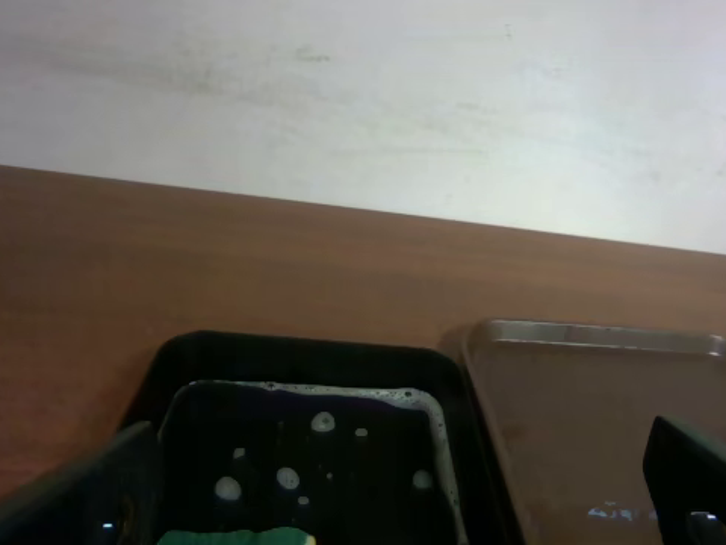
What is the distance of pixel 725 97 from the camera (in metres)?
0.55

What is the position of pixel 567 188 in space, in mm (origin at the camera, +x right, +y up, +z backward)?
(266, 109, -615)

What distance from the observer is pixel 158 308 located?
16.21 inches

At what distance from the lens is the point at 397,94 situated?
57.2cm

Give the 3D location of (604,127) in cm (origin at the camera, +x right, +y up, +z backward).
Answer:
(29.5, 17.7, -57.4)

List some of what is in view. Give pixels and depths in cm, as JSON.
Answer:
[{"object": "glossy black tray", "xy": [303, 424], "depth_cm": 31.2}]

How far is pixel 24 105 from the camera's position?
1.978ft

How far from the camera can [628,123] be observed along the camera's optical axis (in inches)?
22.39

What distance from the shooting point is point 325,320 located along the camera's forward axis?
0.42 m

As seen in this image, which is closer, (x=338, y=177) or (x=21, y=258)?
(x=21, y=258)

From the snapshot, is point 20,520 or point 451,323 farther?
point 451,323

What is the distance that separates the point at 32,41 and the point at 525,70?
21.56 inches

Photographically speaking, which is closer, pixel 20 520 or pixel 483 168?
pixel 20 520

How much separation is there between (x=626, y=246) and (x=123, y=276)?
59.4cm

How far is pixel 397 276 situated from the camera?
496mm

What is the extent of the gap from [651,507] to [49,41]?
0.71 m

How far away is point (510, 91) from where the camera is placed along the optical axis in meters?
0.56

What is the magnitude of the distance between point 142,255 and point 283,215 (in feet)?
0.54
